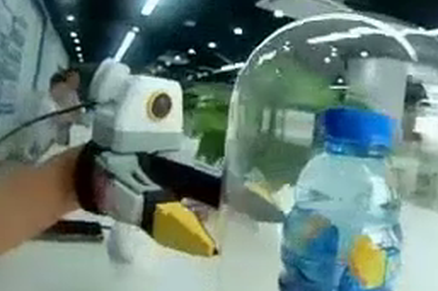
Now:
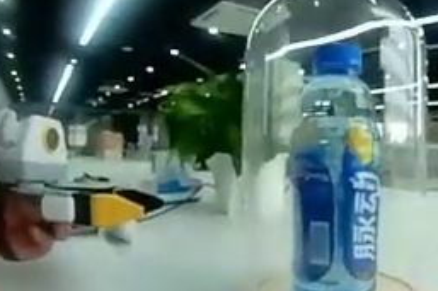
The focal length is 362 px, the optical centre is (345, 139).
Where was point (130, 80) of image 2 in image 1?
[191, 53]
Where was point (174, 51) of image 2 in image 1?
[238, 30]
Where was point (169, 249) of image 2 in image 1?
[169, 278]
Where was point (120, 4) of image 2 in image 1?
out of view
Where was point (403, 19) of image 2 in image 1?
out of view
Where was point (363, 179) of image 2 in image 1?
out of view
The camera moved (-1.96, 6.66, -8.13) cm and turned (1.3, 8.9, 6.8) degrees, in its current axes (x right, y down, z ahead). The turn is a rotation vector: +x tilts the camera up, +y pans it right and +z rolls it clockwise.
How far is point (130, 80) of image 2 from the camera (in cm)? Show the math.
In image 1: (191, 53)
Lens distortion: too large to triangulate
Depth by eye ~ 485.7 cm
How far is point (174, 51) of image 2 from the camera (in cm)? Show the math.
In image 1: (238, 30)
Lens distortion: too large to triangulate
Depth by eye ~ 497.9 cm
